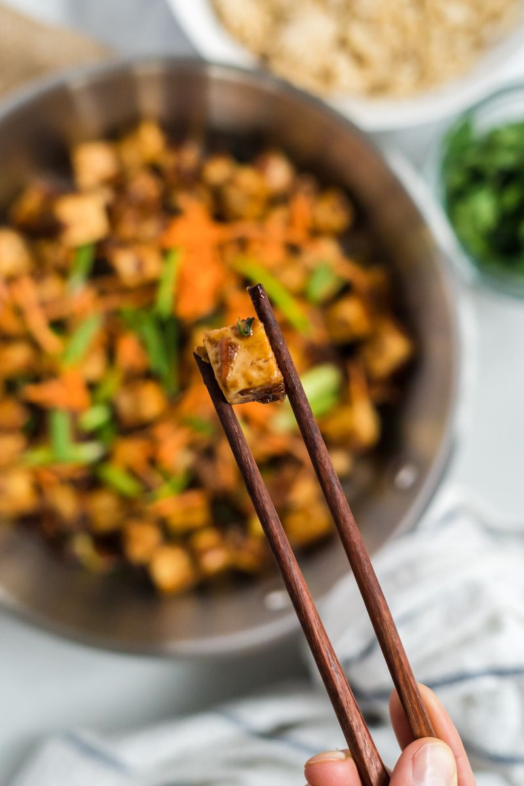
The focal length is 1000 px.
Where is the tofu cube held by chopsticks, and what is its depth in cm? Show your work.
Pixel: (243, 362)
Endpoints: (219, 327), (270, 401)
Size in pixels = sqrt((270 - 219)^2 + (401 - 327)^2) = 90 px
Physical size ≈ 2.6 cm
Distance from the camera = focal length * physical size / size in pixels = 1000 * 2.6 / 90 = 28.9 cm
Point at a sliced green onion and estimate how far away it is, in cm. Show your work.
Pixel: (157, 344)
Endpoints: (137, 309), (177, 389)
Size in pixels = sqrt((177 - 137)^2 + (389 - 309)^2) = 89 px
Physical size ≈ 4.2 cm
Distance from the camera = focal length * physical size / size in pixels = 1000 * 4.2 / 89 = 47.2 cm
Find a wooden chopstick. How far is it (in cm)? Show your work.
Pixel: (345, 526)
Endpoints: (257, 283), (424, 736)
Size in pixels = sqrt((424 - 257)^2 + (736 - 283)^2) = 483 px
Physical size ≈ 15.1 cm
Distance from the camera = focal length * physical size / size in pixels = 1000 * 15.1 / 483 = 31.3 cm
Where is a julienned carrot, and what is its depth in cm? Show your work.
Pixel: (35, 314)
Endpoints: (17, 279), (54, 354)
Size in pixels = sqrt((54 - 17)^2 + (354 - 279)^2) = 84 px
Physical size ≈ 3.9 cm
Distance from the camera = focal length * physical size / size in pixels = 1000 * 3.9 / 84 = 46.4 cm
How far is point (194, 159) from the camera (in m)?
0.482
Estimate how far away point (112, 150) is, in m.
0.483
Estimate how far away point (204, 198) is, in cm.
48.3
